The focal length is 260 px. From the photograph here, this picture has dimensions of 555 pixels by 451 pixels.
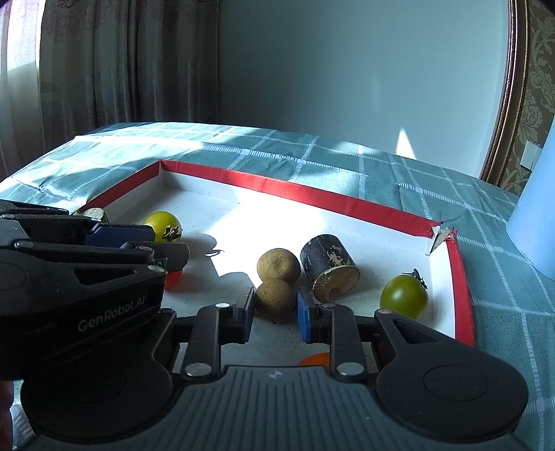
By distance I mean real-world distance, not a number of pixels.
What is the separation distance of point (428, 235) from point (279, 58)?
1021 millimetres

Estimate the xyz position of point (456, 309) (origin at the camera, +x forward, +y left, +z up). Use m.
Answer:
(0.142, -0.126, -0.054)

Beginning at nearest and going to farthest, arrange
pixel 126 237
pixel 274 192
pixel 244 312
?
pixel 244 312
pixel 126 237
pixel 274 192

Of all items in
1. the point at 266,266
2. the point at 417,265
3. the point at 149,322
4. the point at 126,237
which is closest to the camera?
the point at 149,322

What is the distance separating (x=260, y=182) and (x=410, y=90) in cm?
82.0

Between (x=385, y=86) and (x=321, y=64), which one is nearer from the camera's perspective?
(x=385, y=86)

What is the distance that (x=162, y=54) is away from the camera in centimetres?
78.2

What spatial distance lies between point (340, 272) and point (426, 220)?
0.369 feet

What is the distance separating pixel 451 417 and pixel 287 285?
0.111 m

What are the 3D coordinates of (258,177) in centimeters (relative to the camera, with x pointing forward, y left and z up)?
(25.0, 1.6, 5.2)

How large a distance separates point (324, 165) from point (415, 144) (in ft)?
2.181

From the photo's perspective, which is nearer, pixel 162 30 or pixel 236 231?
pixel 236 231

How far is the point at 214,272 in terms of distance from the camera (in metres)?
0.190

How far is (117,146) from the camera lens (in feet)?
1.371

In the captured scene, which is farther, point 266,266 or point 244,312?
point 266,266

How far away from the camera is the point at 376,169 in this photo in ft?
1.265

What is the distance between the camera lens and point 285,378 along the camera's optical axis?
0.176ft

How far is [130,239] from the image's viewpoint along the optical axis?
14.6 centimetres

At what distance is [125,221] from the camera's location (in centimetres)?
23.3

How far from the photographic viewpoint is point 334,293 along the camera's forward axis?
172mm

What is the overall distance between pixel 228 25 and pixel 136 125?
2.617 ft

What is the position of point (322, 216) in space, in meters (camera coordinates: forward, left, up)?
(0.239, -0.044, 0.014)

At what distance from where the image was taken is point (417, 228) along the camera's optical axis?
0.696 ft
